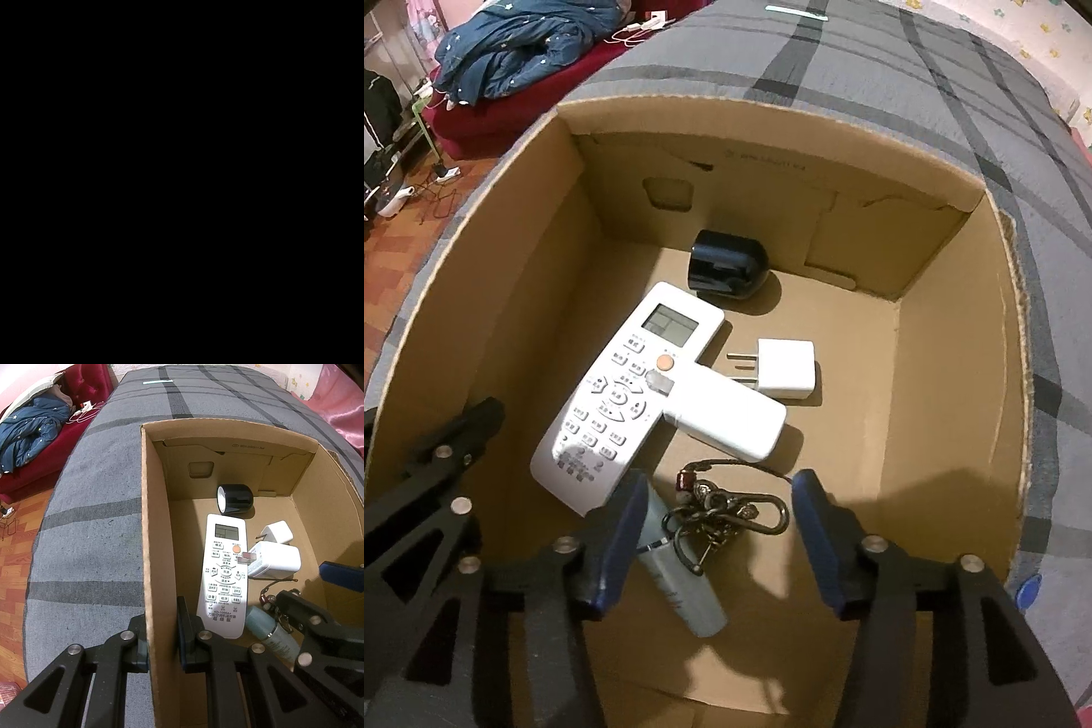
Is the point at <56, 660> more than 2 cm from where the picture was taken? Return a boolean. -> True
Which is the more faraway one, the point at <48, 636> or the point at <46, 539>? -> point at <46, 539>
Check the photo: how much farther is the point at <37, 583> than the point at <251, 429>? Answer in centimeters. Just the number. -> 3.7
Looking at this photo, what's the depth of the grey striped bedcover @ <89, 532>? Answer in centimeters. Just the number. -> 20.5
How far is the point at <56, 531> from me, looking through this camera? Answer in centimeters. Just the number. -> 20.9
Where along the depth axis is the point at <111, 445>, counting from the camera? Answer in centimeters. Just the number. -> 29.7
distance from the point at <37, 583> to the grey striped bedcover @ <89, 532>? Answer in centimeters. Just the number. -> 10.8
